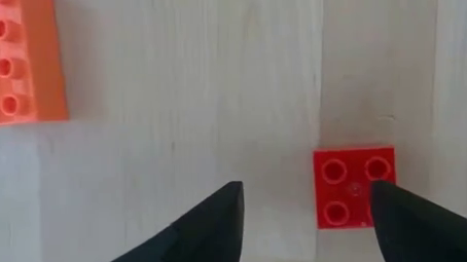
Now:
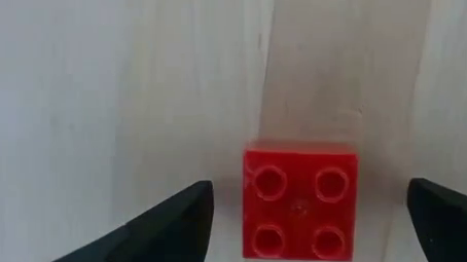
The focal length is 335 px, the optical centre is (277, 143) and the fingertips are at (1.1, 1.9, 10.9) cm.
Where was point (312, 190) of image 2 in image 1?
[364, 174]
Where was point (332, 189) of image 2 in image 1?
[378, 172]
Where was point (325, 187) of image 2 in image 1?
[373, 171]
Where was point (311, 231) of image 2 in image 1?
[366, 204]
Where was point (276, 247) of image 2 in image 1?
[342, 217]
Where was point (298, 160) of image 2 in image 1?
[352, 154]
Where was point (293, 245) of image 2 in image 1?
[354, 215]
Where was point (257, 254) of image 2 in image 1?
[329, 224]
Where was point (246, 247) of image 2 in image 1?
[319, 219]
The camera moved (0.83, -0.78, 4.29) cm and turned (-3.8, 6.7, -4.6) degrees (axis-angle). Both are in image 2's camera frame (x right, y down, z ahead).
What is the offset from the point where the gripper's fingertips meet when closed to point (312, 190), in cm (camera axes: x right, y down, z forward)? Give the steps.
In image 1: (364, 174)
Lens distortion: small
Corrected for the turn = (364, 174) rotated by (3.8, -6.7, 4.6) degrees = (321, 156)
Parallax in y = 156 - 190 = -34 px
Pixels from centre = 156 - 143 = 13 px
Depth = (focal length * move down - pixels from centre * move ahead) / parallax = (335 * (-0.78) - 13 * 4.29) / (-34) = (-261.3 - 55.77) / (-34) = -317.07 / (-34) = 9.3 cm
Right of the camera = (x - centre x) * depth / focal length = (312 - 277) * 9.3 / 335 = 1.0 cm
Down from the camera = (y - centre y) * depth / focal length = (190 - 143) * 9.3 / 335 = 1.3 cm
From the fingertips = (right, down, depth) - fingertips = (1.0, 1.3, 9.3) - (1.1, 1.9, 10.9) = (-0.1, -0.6, -1.6) cm
Between the fingers? maybe
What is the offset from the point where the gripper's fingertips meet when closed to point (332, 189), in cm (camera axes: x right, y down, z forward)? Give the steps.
In image 1: (378, 172)
Lens distortion: small
Corrected for the turn = (378, 172) rotated by (3.8, -6.7, 4.6) degrees = (335, 155)
Parallax in y = 155 - 189 = -34 px
Pixels from centre = 155 - 143 = 12 px
Depth = (focal length * move down - pixels from centre * move ahead) / parallax = (335 * (-0.78) - 12 * 4.29) / (-34) = (-261.3 - 51.48) / (-34) = -312.78 / (-34) = 9.2 cm
Right of the camera = (x - centre x) * depth / focal length = (332 - 277) * 9.2 / 335 = 1.5 cm
Down from the camera = (y - centre y) * depth / focal length = (189 - 143) * 9.2 / 335 = 1.3 cm
From the fingertips = (right, down, depth) - fingertips = (1.5, 1.3, 9.2) - (1.1, 1.9, 10.9) = (0.4, -0.6, -1.7) cm
Between the fingers? maybe
